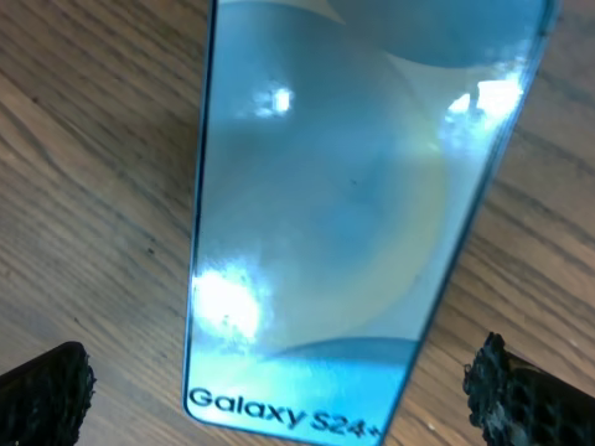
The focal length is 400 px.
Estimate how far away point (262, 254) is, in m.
0.117
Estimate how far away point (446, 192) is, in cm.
10.4
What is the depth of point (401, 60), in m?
0.092
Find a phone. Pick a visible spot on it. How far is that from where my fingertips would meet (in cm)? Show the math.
Where the fingertips would meet: at (283, 366), depth ≈ 9.5 cm
Phone: at (365, 91), depth ≈ 9.5 cm
Ahead = object depth − fingertip depth = 9.5 − 9.5 = 0.0 cm
Right of the fingertips ≈ 1.9 cm
Down from the fingertips ≈ -6.5 cm
Straight-line distance = √(ahead² + right² + down²) = √(0.0² + 1.9² + (-6.5)²) = 6.8 cm
